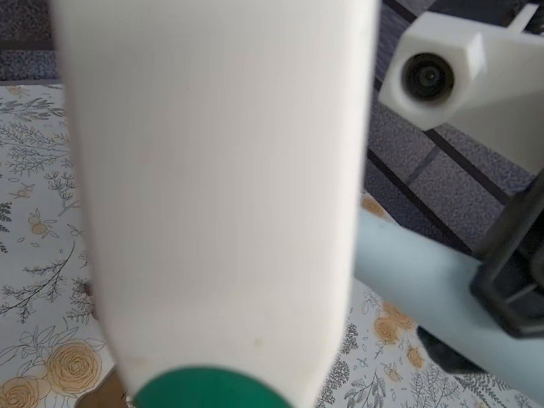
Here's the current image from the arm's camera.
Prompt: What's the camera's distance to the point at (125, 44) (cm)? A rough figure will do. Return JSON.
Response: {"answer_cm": 4}

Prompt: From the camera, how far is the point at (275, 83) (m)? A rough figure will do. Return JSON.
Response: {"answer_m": 0.04}

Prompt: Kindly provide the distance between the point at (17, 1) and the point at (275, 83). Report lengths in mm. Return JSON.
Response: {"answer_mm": 520}

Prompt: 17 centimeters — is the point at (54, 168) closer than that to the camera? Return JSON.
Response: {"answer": false}

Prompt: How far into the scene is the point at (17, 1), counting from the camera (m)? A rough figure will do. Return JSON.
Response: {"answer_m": 0.43}

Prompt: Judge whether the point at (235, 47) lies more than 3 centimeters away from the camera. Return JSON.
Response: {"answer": true}

